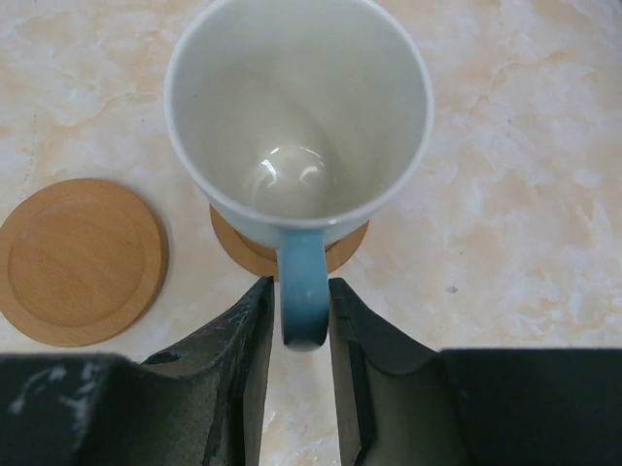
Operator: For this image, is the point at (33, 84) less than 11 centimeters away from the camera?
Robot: No
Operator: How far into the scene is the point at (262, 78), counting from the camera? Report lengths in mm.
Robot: The point at (262, 78) sits about 154 millimeters away.
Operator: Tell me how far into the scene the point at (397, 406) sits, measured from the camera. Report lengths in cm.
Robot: The depth is 5.0 centimeters.
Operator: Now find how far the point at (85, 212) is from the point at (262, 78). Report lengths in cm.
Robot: About 12.6 centimeters.
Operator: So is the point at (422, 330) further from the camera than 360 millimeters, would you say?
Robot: No
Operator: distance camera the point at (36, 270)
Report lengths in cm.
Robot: Around 19.8 centimeters.
